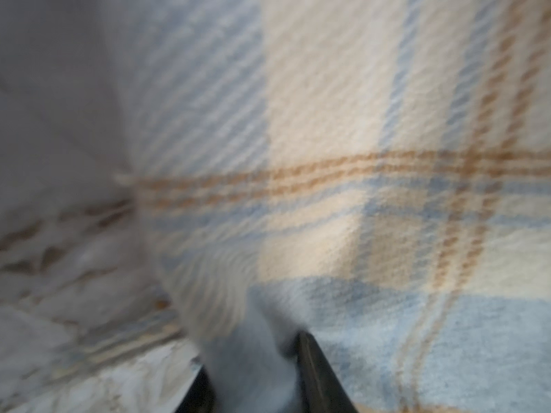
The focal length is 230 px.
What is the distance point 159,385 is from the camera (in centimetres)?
8.1

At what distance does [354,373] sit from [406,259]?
0.057 metres

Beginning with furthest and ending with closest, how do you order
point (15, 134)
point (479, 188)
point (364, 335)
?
point (364, 335)
point (479, 188)
point (15, 134)

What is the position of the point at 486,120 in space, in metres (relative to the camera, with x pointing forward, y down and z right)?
(0.066, -0.022, 0.057)

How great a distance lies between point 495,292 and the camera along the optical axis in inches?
3.33

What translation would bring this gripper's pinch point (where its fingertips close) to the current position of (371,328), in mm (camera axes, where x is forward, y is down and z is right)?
(3, -6, 43)

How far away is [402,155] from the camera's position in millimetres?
69

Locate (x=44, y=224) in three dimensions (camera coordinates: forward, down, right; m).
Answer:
(0.059, 0.005, -0.062)

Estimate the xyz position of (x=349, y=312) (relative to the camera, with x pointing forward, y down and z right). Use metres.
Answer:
(0.095, 0.041, 0.030)

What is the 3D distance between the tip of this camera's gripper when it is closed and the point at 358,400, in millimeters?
55

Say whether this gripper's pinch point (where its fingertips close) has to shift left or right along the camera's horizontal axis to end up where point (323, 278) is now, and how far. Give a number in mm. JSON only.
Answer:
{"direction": "right", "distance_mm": 22}

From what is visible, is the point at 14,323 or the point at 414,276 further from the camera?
the point at 414,276

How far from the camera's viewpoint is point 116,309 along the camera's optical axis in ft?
0.230

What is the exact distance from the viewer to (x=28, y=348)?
65 mm

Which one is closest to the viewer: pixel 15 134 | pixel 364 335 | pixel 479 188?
pixel 15 134

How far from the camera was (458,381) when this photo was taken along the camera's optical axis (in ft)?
0.319

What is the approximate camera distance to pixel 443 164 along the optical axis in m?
0.070

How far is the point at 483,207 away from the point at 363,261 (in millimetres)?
39

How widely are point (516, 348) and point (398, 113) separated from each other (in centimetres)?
10.0

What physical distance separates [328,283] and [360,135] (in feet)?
0.172

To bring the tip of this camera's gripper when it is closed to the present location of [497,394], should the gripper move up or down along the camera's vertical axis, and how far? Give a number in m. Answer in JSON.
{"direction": "down", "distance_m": 0.019}

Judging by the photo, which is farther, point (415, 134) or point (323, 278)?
point (323, 278)

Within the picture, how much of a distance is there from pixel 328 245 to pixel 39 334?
95mm

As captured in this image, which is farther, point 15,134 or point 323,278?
point 323,278

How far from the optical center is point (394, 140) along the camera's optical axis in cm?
6.7

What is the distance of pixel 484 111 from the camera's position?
0.065m
